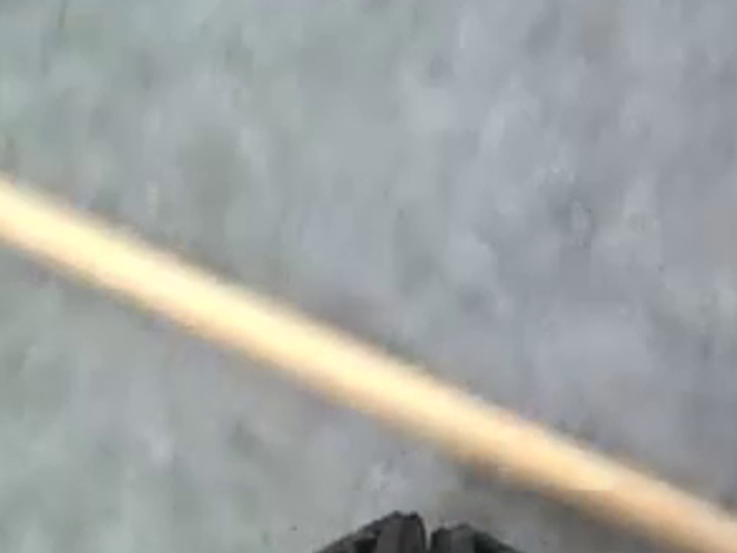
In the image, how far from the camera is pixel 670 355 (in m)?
0.145

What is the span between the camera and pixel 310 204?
148mm

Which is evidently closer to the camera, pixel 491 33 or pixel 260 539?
pixel 260 539

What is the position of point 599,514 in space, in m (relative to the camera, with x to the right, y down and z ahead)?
(0.029, 0.030, 0.138)

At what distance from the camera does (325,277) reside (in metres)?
0.145

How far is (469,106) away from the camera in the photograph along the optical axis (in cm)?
15.3

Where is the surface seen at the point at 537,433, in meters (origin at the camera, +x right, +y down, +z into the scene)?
(0.021, 0.020, 0.140)

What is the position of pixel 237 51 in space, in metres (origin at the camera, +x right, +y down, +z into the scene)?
(-0.016, -0.029, 0.153)

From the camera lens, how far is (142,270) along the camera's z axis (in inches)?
5.66

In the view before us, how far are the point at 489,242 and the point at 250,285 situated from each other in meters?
0.031

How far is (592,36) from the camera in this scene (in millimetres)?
157

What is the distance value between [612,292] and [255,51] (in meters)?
0.056

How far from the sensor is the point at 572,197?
0.150 metres

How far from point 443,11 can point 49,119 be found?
5.2 cm

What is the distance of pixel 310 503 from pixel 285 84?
5.4 centimetres

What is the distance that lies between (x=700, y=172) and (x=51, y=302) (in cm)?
8.5

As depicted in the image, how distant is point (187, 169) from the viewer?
14.8 cm

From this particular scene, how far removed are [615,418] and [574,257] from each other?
2.2 centimetres

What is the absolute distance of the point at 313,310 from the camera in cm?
14.4
